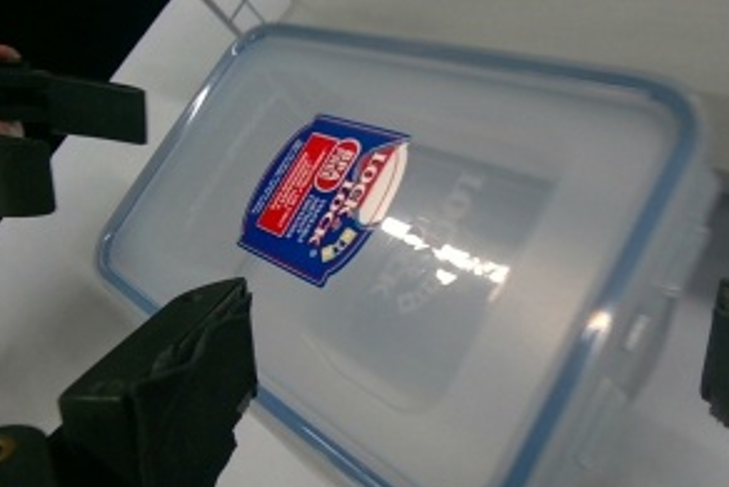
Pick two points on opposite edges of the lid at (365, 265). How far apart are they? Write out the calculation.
Physical size: about 11.8 cm
Edges: (282, 422), (478, 54)
Apparent size = sqrt((478 - 282)^2 + (422 - 54)^2) = 417 px
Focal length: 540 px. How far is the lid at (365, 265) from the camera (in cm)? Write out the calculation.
Depth = focal length * physical size / apparent size = 540 * 11.8 / 417 = 15.3 cm
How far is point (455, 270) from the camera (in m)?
0.13
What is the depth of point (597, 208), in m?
0.13
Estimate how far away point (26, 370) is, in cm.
31.3
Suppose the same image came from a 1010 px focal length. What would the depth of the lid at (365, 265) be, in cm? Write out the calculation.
Depth = focal length * physical size / apparent size = 1010 * 11.8 / 417 = 28.6 cm
